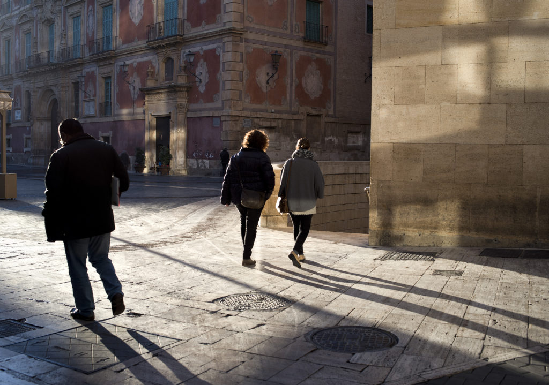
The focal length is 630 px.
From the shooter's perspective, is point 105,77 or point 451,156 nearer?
point 451,156

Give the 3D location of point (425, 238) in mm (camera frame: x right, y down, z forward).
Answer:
(2256, 679, 9367)

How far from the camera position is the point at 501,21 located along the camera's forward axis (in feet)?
28.8

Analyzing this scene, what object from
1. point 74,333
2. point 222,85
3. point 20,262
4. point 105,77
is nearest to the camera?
point 74,333

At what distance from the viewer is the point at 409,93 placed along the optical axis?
30.5ft

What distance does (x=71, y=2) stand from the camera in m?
39.3

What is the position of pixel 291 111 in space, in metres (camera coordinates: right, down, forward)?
(0.82, -3.79, 29.45)

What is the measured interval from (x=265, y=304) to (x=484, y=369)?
2.26 metres

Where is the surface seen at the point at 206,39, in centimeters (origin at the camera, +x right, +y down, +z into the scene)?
(-313, -702, 2880)

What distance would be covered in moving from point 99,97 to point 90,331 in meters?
33.6

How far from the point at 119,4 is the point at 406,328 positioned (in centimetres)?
3319

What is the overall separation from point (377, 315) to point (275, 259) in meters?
3.00

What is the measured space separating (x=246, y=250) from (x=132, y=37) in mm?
28293

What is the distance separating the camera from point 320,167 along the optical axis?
43.2 feet

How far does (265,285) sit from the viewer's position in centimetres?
668

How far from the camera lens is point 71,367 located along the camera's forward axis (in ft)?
13.7

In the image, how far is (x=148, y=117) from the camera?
3228cm

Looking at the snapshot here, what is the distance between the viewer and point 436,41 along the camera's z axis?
913 cm

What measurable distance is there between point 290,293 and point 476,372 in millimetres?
2553

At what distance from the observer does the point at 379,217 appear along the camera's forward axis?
959cm

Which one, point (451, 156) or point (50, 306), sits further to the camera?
point (451, 156)

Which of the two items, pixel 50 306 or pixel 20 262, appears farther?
pixel 20 262

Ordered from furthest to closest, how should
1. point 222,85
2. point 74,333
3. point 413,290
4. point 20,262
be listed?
point 222,85
point 20,262
point 413,290
point 74,333
